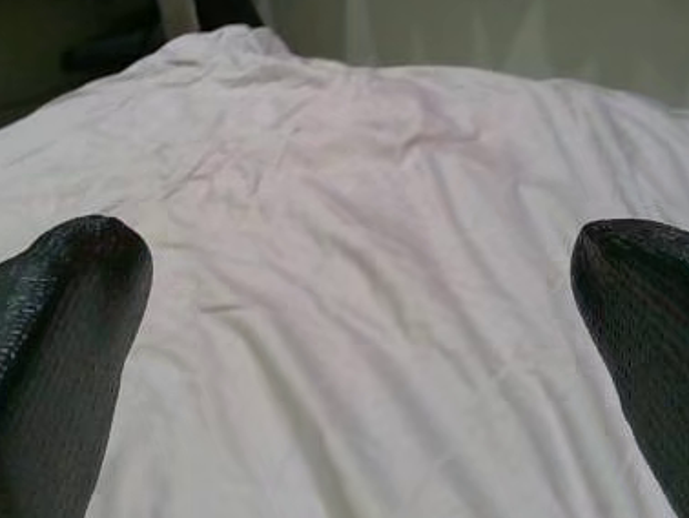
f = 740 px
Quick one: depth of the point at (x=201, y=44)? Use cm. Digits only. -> 121.4
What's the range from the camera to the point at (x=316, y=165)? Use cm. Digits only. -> 86.9
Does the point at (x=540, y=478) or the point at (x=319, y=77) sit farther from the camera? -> point at (x=319, y=77)
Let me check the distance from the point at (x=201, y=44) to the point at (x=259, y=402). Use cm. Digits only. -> 82.8
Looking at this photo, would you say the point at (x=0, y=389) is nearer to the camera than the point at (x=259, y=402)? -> yep
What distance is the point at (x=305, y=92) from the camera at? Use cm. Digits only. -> 104.8
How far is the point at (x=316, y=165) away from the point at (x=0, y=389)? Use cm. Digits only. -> 81.4
